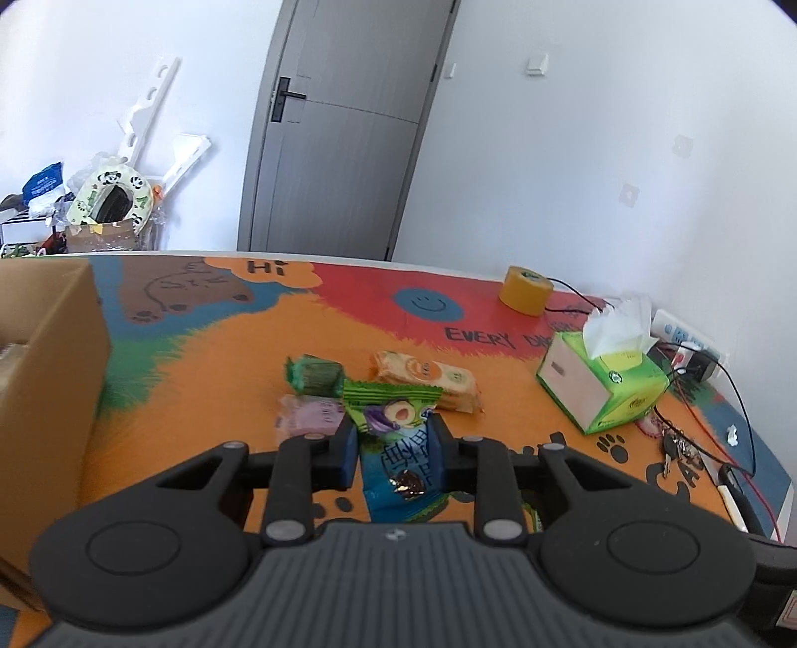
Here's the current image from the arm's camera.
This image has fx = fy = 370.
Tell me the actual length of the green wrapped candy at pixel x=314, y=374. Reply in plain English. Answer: Roughly 43 millimeters.
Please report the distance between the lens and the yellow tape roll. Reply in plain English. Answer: Maybe 526 millimeters.
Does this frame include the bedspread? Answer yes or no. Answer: no
